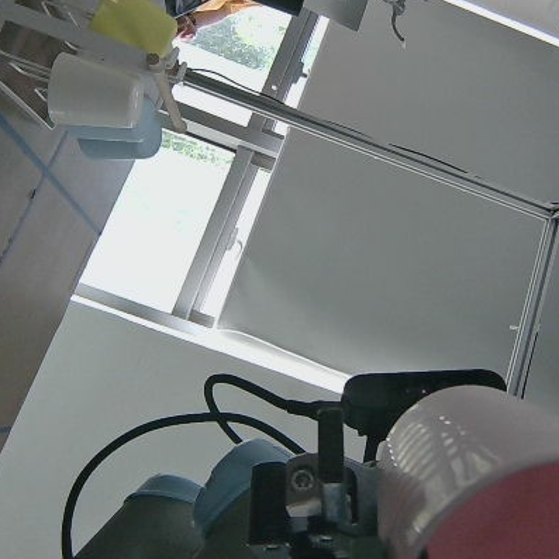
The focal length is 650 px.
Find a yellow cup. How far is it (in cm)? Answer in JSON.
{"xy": [130, 17], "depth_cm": 69.9}
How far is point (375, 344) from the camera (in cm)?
255.0
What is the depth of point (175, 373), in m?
2.394
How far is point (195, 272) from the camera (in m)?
2.726
